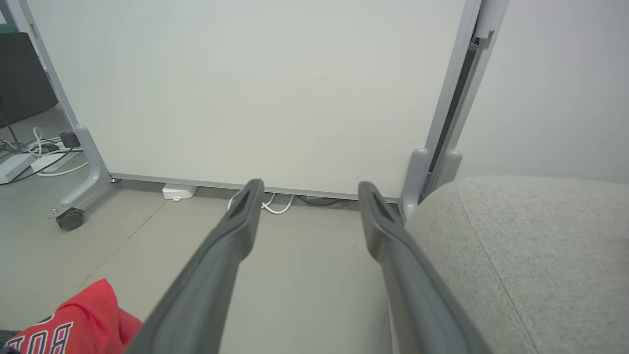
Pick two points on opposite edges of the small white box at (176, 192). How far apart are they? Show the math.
Actual span ≈ 9.7 cm
Edge pixels: (162, 191), (193, 194)
Span in pixels = √((193 − 162)² + (194 − 191)²) = 31 px
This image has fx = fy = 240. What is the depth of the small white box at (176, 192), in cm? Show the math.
Distance = focal length × actual span ÷ span in pixels = 240 × 9.7 ÷ 31 = 75.1 cm
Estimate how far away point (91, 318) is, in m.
0.195
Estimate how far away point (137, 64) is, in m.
0.562
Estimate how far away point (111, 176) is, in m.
0.779
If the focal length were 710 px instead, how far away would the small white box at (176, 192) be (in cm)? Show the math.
Distance = focal length × actual span ÷ span in pixels = 710 × 9.7 ÷ 31 = 222.2 cm
